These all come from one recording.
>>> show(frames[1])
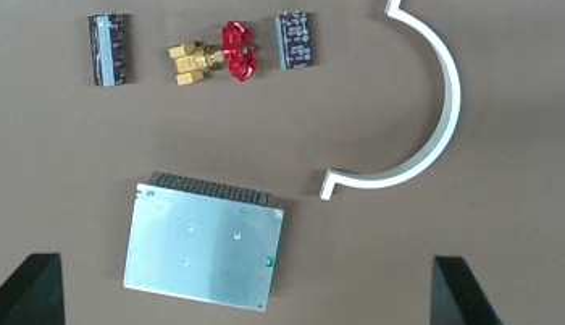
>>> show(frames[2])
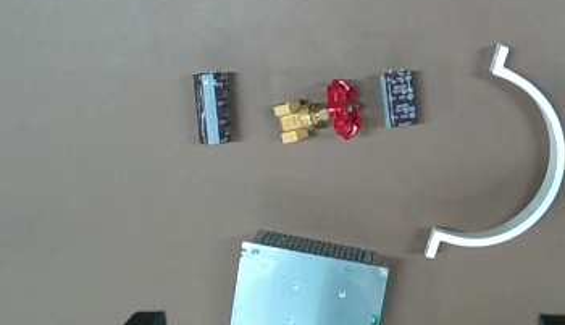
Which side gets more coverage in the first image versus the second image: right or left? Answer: right
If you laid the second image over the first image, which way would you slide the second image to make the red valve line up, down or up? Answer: up
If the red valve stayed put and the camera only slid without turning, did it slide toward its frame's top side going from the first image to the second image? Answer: yes
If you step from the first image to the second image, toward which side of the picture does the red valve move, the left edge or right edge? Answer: right edge
